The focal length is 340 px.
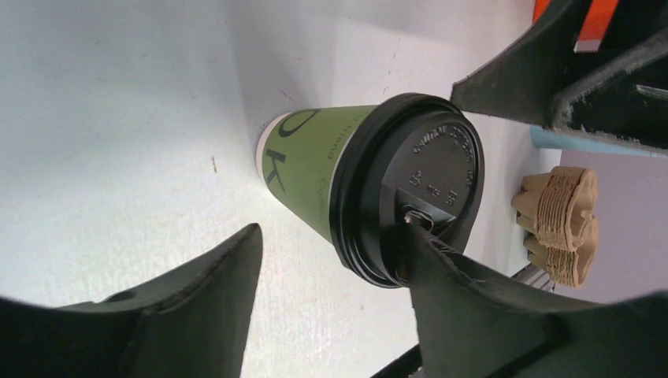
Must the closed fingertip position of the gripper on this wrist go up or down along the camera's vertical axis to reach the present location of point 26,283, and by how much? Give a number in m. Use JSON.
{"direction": "down", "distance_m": 0.025}

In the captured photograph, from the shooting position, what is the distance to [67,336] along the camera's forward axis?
4.6 cm

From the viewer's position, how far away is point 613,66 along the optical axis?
130 millimetres

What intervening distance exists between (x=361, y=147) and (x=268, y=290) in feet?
0.51

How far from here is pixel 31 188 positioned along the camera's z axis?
151mm

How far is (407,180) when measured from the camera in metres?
0.14

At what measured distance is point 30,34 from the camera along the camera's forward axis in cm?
14.3

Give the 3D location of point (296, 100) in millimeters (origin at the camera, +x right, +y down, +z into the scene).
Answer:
(-27, -62, 232)

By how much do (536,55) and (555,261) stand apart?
42.5 centimetres

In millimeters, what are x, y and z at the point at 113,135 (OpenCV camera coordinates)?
(-111, -28, 168)

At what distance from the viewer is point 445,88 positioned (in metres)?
0.34

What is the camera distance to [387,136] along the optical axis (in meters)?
0.13

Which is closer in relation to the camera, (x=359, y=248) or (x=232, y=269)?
(x=232, y=269)

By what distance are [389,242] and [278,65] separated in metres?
0.14

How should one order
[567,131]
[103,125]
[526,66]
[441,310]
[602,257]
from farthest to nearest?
[602,257] → [526,66] → [103,125] → [567,131] → [441,310]

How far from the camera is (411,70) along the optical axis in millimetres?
304

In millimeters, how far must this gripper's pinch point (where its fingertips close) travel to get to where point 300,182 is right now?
31

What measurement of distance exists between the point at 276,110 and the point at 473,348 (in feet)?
0.61

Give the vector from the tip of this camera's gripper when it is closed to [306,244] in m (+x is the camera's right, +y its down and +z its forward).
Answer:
(-0.021, 0.024, 0.112)

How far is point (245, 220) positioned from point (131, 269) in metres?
0.07

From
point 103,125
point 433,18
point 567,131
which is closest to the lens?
point 567,131

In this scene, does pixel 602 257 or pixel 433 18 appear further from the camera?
pixel 602 257

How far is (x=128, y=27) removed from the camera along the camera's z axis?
164mm

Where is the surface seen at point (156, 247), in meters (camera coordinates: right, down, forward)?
(-0.101, 0.032, 0.190)

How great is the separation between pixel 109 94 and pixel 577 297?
84.8 cm

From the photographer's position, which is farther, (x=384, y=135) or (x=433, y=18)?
(x=433, y=18)

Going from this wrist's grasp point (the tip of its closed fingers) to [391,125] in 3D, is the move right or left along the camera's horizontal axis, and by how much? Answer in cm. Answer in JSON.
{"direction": "right", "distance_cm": 2.4}
